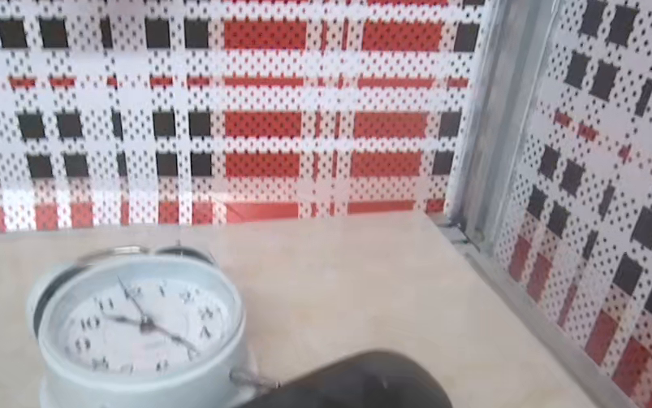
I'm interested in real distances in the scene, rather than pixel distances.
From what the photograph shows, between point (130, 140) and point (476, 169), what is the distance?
1.058 feet

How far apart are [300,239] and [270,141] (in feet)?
0.317

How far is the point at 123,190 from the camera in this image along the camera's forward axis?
0.498m

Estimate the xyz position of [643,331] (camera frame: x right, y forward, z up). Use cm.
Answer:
(21.6, 39.4, -8.5)

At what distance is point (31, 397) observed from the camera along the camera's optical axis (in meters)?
0.277

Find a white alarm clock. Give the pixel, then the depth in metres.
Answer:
(145, 358), 0.247 metres

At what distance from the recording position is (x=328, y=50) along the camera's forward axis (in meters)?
0.496

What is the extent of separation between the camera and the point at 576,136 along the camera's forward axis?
462 millimetres

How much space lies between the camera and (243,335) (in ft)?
0.884

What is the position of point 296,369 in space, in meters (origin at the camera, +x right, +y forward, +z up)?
(-0.018, 0.319, -0.094)

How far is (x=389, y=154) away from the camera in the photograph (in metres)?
0.543

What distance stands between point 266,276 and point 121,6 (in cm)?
23.0

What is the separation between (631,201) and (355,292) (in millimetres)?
197

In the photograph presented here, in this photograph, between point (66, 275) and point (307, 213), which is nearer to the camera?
point (66, 275)

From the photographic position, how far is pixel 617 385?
0.407 metres

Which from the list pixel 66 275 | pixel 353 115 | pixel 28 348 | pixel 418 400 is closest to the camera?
pixel 418 400

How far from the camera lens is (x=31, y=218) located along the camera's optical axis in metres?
0.483

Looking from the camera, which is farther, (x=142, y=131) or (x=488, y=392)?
(x=142, y=131)
